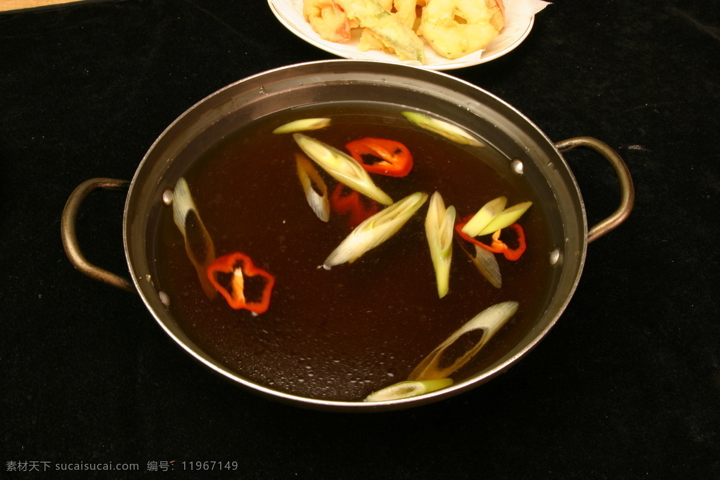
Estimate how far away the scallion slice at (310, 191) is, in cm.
72.5
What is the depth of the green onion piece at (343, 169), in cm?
73.4
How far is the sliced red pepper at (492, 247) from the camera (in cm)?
70.1
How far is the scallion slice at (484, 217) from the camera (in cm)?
71.2
